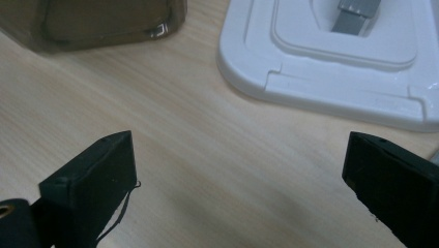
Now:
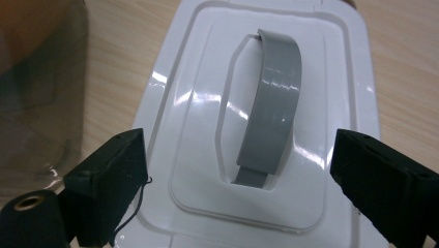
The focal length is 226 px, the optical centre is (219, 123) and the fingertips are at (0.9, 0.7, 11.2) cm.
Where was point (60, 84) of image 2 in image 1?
out of view
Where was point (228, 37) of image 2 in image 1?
out of view
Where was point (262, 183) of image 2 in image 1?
[360, 27]
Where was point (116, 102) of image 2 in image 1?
out of view
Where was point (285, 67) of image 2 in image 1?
out of view
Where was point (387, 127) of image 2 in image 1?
out of view
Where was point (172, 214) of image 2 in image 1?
[274, 55]
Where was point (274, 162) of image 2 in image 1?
[375, 4]
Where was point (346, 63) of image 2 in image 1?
out of view
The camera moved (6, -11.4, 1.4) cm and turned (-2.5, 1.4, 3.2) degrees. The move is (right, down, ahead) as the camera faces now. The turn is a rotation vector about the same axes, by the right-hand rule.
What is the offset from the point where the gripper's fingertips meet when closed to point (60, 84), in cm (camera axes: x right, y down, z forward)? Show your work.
In image 1: out of view, so can't triangulate
Depth ≈ 18.9 cm
Right of the camera ≈ -13.4 cm
Down from the camera ≈ -3.4 cm
Offset = (right, down, depth) − fingertips = (-13.4, -3.4, 18.9) − (0.9, 0.7, 11.2) = (-14.3, -4.1, 7.7) cm
If I closed now, would that point be between the fingertips? no
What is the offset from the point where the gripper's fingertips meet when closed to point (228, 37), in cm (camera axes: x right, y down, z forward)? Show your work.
In image 1: out of view, so can't triangulate
Depth ≈ 20.6 cm
Right of the camera = (x − centre x) × depth / focal length = (228 − 219) × 20.6 / 226 = 0.8 cm
Down from the camera = (y − centre y) × depth / focal length = (37 − 123) × 20.6 / 226 = -7.8 cm
Offset = (right, down, depth) − fingertips = (0.8, -7.8, 20.6) − (0.9, 0.7, 11.2) = (-0.1, -8.5, 9.4) cm
If I closed now, would that point be between the fingertips? no
